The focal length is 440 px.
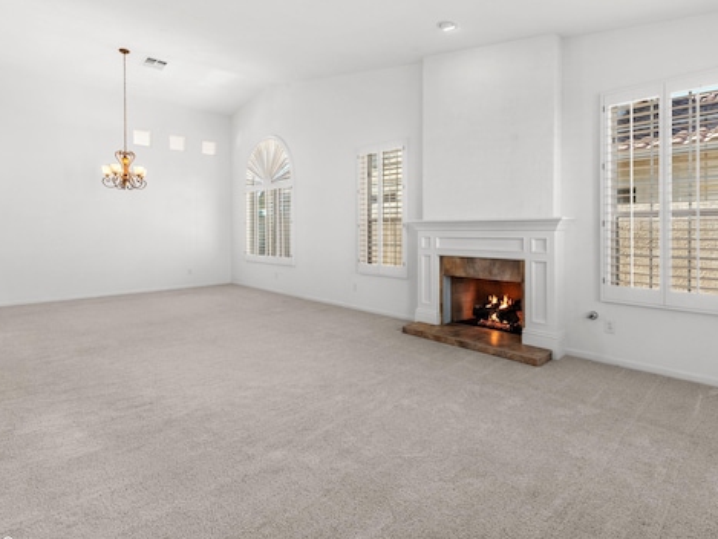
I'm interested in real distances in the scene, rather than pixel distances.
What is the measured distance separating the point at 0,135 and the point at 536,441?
8.49m

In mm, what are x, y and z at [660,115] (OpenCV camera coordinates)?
(2540, -1296, 3453)

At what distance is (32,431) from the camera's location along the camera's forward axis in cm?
289

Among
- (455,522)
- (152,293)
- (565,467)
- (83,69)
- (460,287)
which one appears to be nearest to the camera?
(455,522)

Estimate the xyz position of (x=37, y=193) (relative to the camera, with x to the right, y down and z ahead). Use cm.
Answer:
(-511, -124, 745)

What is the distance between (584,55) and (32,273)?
331 inches

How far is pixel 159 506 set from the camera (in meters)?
2.10

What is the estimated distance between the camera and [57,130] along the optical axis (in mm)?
7546

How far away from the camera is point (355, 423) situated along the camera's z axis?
2867 millimetres

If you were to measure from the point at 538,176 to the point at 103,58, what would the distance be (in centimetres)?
612

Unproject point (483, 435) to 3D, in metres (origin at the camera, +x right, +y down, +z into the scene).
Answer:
(0.75, 0.99, 2.65)

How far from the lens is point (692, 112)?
331cm

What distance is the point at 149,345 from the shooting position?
4.84m

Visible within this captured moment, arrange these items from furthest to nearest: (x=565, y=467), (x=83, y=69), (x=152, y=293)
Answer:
(x=152, y=293), (x=83, y=69), (x=565, y=467)

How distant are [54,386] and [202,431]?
162 centimetres

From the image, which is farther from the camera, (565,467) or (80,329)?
(80,329)

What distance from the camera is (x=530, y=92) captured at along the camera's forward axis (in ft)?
13.6

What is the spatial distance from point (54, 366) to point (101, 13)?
3.47m

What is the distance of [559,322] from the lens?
4.08 m

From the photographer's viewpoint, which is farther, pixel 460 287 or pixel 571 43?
pixel 460 287

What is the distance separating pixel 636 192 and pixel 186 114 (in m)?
8.14

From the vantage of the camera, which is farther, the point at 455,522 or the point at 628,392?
the point at 628,392

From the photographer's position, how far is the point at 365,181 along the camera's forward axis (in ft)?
20.6
